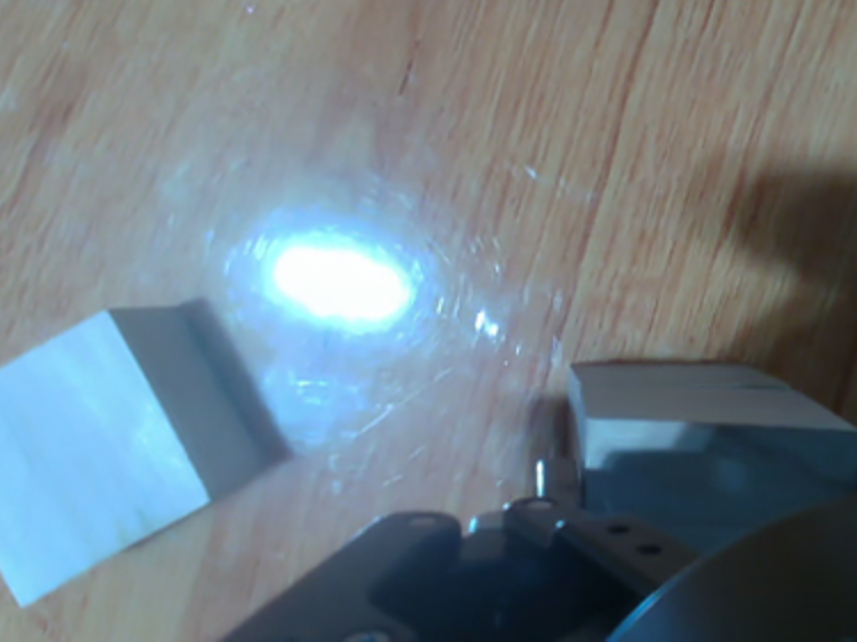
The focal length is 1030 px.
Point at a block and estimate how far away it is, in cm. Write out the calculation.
Position in the image: (92, 439)
Edge pixels: (39, 348), (146, 537)
Apparent size = sqrt((146 - 39)^2 + (537 - 348)^2) = 217 px
True size ≈ 4.9 cm
Distance = focal length * true size / apparent size = 1030 * 4.9 / 217 = 23.3 cm
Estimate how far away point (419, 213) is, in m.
0.286
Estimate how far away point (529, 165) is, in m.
0.286
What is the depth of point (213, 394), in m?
0.274
